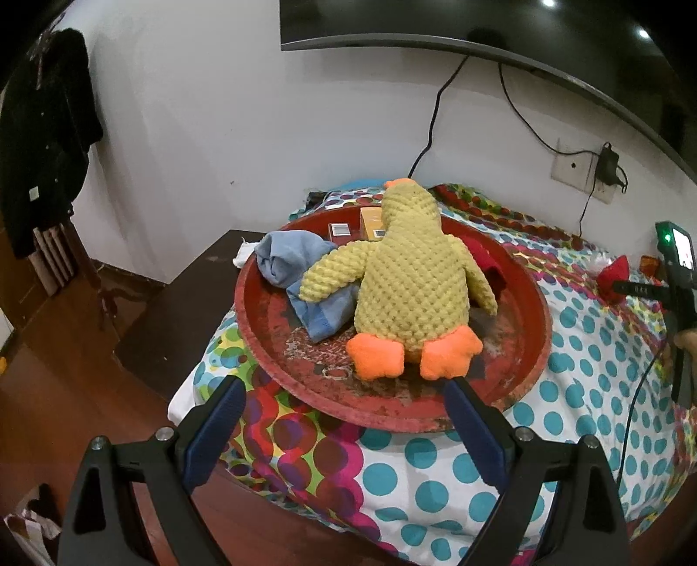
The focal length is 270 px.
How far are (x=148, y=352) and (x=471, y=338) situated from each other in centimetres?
51.6

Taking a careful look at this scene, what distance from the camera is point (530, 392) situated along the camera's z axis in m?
0.19

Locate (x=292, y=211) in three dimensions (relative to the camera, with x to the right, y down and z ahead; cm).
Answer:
(-12.8, -22.0, 63.1)

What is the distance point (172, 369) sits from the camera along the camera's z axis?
378 mm

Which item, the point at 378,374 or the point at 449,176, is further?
the point at 449,176

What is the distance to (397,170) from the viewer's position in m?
0.48

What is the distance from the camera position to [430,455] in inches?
6.43

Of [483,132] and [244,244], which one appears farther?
[244,244]

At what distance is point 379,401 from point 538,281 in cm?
29.5

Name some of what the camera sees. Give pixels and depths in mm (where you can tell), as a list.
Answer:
- dotted tablecloth (435,474): 152 mm
- dark cabinet (183,296): 511 mm
- blue cloth (287,261): 257 mm
- round red tray (379,409)
- yellow plush duck (409,278): 188 mm

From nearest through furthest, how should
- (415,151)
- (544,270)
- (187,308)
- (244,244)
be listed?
(544,270) → (415,151) → (187,308) → (244,244)

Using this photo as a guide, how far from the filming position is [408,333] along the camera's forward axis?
182 millimetres

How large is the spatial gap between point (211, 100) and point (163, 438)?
73.3 centimetres

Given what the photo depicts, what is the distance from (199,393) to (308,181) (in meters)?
0.50

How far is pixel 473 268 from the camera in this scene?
0.21 metres

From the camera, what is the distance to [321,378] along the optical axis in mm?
213

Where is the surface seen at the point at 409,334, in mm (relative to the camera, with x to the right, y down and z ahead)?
(46, 24, 181)

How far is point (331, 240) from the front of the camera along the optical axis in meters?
0.32
